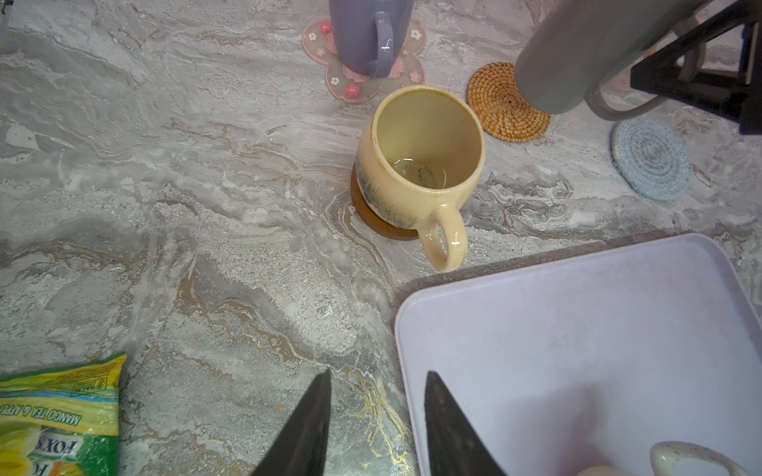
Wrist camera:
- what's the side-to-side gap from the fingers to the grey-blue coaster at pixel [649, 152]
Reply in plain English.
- Measured left/right from the fingertips, the grey-blue coaster at pixel [649, 152] sits 33.6 centimetres to the right.
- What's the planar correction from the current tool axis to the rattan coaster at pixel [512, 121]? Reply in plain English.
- For a straight-on approach to the rattan coaster at pixel [512, 121], shift the end effector 16.0 centimetres to the right and 5.6 centimetres up.
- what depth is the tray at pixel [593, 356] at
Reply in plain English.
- The tray is at a depth of 26.1 centimetres.
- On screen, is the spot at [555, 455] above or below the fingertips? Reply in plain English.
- The spot at [555, 455] appears below the fingertips in the camera image.
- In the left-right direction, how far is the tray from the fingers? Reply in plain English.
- The side offset from the fingertips to the tray works out to 21.1 centimetres to the right.
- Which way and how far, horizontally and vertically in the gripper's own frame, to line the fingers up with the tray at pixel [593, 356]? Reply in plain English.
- The in-plane displacement from the gripper axis to the tray at pixel [593, 356] amounts to 21.1 centimetres to the right and 13.0 centimetres down.
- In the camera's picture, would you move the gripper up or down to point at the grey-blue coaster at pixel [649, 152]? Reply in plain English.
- Going by the hand-eye camera, the hand must shift toward the grey-blue coaster at pixel [649, 152] up.
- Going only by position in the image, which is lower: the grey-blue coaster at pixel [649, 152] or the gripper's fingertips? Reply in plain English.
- In the image, the gripper's fingertips appear lower than the grey-blue coaster at pixel [649, 152].
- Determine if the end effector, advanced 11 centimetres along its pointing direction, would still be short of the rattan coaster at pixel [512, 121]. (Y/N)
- Y
